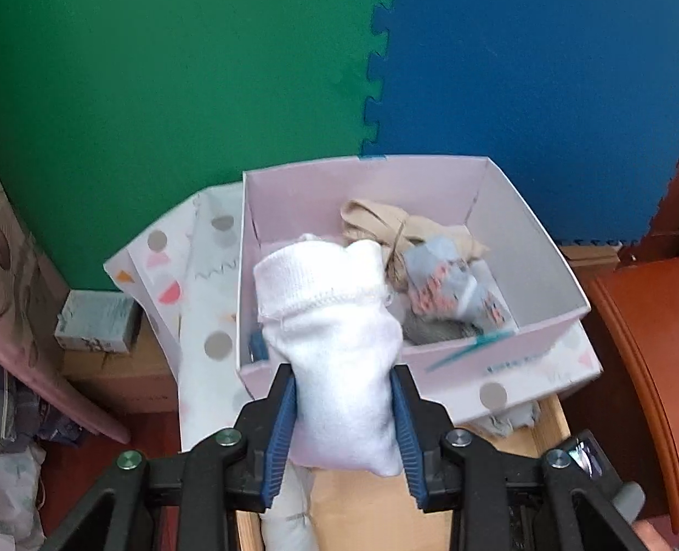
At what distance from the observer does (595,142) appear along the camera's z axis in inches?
20.93

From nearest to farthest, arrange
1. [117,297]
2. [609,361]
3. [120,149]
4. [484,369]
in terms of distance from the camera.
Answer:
[484,369] < [609,361] < [120,149] < [117,297]

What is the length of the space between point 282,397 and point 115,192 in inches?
21.56

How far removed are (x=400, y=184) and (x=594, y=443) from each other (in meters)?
0.371

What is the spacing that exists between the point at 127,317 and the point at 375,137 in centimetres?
56.7

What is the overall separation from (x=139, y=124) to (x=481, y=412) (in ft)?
1.879

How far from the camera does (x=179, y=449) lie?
63.7 cm

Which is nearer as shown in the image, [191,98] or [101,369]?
[191,98]

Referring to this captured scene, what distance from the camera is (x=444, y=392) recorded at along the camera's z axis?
11.90 inches

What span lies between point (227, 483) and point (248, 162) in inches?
19.84

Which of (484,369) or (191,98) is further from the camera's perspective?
(191,98)

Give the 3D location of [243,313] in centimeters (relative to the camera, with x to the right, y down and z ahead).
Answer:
(-6.9, 2.7, 23.7)

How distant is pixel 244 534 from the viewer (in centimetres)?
26.1

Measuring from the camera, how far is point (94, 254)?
539mm

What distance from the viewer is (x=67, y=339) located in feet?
1.663

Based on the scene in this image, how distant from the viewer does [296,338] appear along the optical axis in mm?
115

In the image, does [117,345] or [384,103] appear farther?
[117,345]

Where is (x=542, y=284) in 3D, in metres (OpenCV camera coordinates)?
(0.213, 0.009, 0.310)

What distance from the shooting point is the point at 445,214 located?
0.435 m

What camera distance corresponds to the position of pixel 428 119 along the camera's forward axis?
487mm

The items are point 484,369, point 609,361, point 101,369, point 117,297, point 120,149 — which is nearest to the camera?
point 484,369

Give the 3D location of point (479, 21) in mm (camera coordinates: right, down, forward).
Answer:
(200, -370, 355)

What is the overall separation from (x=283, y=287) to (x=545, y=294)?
0.983 ft
